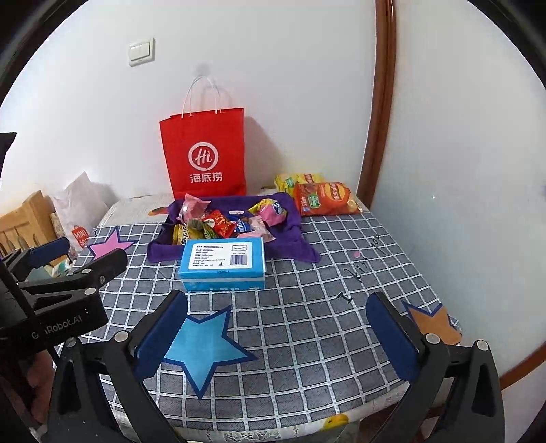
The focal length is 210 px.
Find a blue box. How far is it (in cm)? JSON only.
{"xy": [215, 263], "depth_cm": 35.6}
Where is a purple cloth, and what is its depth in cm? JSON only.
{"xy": [289, 243], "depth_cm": 44.1}
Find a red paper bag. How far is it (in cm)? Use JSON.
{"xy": [203, 145], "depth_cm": 50.2}
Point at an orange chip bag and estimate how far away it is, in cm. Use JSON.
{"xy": [313, 199], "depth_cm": 57.5}
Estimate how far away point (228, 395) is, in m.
0.225
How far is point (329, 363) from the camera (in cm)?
27.0
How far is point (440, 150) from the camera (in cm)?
41.5
